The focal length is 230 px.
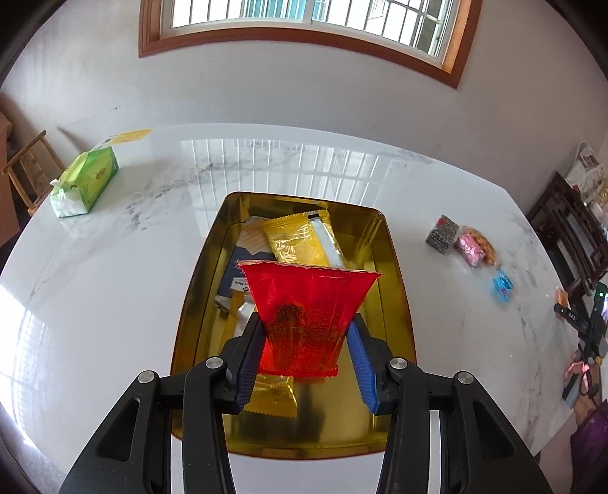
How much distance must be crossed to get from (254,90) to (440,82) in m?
0.89

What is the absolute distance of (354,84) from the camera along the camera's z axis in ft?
2.68

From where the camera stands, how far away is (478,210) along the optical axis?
41.1cm

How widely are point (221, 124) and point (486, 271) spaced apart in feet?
2.04

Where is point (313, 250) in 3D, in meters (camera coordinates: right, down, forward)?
(0.008, -0.006, 0.215)

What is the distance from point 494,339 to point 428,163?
44.5 cm

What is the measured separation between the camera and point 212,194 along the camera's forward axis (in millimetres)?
309

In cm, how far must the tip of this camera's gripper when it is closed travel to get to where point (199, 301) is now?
9.8

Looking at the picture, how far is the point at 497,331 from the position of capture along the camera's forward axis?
22.9cm

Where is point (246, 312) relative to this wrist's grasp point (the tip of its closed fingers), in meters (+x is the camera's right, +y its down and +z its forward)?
(-0.047, 0.010, 0.051)

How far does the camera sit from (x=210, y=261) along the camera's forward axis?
0.654 feet

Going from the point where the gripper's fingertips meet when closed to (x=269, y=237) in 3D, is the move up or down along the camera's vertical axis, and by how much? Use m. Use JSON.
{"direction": "up", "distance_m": 0.055}

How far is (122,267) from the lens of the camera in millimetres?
216

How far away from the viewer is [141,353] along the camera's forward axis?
6.56 inches

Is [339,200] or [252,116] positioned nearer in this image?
[339,200]

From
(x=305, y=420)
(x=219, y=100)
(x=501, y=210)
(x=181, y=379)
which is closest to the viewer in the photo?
(x=181, y=379)

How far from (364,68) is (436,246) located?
931mm

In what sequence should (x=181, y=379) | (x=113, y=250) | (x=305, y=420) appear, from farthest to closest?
(x=113, y=250), (x=305, y=420), (x=181, y=379)

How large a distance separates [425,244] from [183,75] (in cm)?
114.3

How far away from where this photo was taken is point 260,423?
151mm

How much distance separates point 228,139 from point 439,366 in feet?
1.69

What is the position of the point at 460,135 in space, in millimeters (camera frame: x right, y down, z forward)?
(877, -686, 970)

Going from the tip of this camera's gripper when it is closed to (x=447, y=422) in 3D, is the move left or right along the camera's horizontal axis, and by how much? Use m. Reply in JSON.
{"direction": "right", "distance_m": 0.048}

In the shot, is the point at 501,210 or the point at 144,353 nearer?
the point at 144,353

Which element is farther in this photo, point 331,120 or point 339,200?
point 331,120

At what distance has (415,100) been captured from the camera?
852mm

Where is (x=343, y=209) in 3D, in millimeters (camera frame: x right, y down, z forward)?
(43, -53, 251)
